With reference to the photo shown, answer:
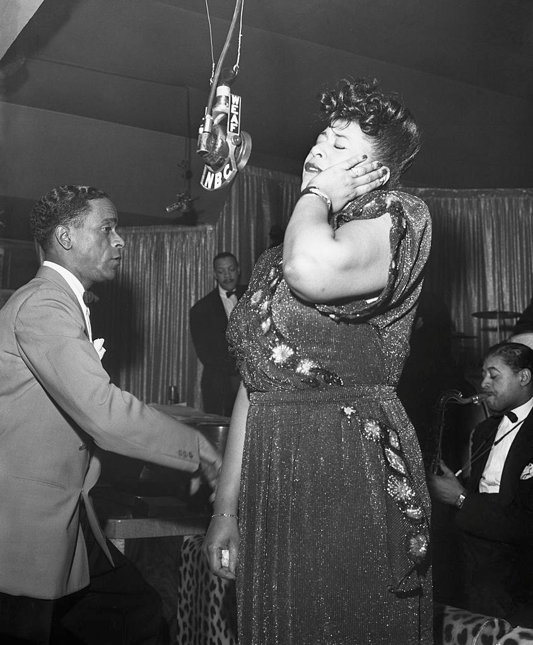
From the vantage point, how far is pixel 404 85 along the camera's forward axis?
20.7ft

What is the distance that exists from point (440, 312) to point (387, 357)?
773cm

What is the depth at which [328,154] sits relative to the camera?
1.29 m

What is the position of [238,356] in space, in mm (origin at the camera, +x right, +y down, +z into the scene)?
(-50, 62, 1251)

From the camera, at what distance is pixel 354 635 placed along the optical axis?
3.54ft

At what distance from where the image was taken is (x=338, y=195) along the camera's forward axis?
3.93 ft

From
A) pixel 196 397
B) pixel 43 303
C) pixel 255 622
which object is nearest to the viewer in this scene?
pixel 255 622

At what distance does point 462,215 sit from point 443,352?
207 cm

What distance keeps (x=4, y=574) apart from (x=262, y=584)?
0.87m

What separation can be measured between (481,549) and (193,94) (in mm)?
4833

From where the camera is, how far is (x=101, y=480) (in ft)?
8.48

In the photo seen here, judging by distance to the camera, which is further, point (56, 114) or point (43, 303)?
point (56, 114)

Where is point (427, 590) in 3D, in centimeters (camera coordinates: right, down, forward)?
(27, 44, 115)

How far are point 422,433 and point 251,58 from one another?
3355 millimetres

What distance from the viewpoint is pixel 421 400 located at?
20.1 ft

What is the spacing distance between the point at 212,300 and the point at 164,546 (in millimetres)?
4325

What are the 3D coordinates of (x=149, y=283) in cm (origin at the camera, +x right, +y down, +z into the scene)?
(-137, -46, 809)

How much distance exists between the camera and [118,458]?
245 cm

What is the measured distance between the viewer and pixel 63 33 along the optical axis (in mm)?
5168

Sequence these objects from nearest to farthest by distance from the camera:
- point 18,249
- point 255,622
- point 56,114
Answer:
point 255,622
point 18,249
point 56,114

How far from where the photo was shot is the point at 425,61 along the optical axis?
6.02m

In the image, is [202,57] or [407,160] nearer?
[407,160]

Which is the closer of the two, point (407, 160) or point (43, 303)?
point (407, 160)
